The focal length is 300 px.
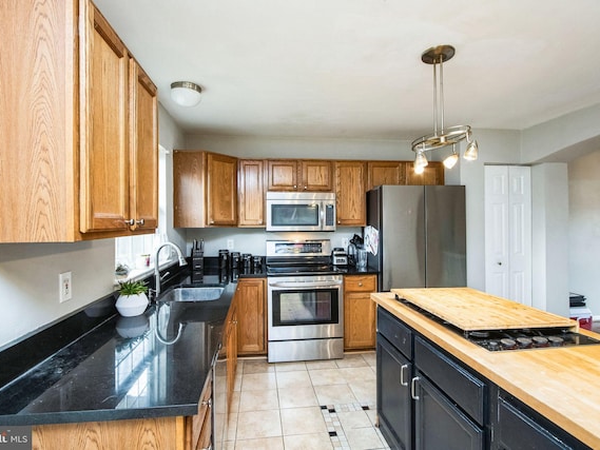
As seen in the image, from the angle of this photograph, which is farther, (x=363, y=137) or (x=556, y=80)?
(x=363, y=137)

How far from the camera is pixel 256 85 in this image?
7.52ft

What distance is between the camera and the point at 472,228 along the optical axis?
11.1 feet

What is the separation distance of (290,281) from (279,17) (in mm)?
2241

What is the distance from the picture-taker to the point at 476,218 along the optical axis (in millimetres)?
3377

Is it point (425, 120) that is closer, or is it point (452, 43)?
point (452, 43)

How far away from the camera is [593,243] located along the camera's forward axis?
4.49 m

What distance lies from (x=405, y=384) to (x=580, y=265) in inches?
179

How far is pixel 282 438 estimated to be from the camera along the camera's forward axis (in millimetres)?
1970

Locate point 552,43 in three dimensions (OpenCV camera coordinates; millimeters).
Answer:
(1484, -1068, 1805)

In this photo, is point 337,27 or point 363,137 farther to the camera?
point 363,137

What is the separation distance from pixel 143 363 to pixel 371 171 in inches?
119

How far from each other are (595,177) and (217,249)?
215 inches

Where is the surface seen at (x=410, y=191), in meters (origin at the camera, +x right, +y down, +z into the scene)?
(1.13, -0.34, 3.11)

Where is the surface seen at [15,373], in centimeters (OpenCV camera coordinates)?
(-94, 49, 99)

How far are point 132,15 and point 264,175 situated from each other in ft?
6.50

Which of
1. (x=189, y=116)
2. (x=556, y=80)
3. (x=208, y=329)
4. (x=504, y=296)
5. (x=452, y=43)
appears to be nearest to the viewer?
(x=208, y=329)

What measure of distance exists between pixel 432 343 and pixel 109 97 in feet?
5.38

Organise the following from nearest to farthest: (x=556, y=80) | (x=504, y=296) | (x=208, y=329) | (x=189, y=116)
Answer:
(x=208, y=329) → (x=556, y=80) → (x=189, y=116) → (x=504, y=296)

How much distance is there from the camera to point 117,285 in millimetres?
1776

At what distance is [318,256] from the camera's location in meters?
3.67

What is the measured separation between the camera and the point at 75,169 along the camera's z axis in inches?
34.0

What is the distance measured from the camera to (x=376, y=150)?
3.85 meters
